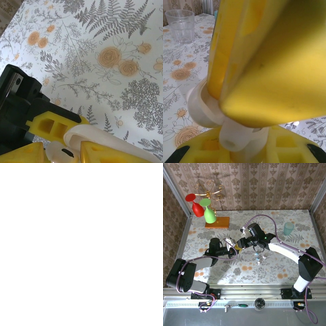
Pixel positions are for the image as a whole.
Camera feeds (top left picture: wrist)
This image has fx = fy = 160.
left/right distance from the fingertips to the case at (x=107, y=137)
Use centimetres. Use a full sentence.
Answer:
Taken left-right from the claw, the case at (x=107, y=137) is located 2.5 cm right.
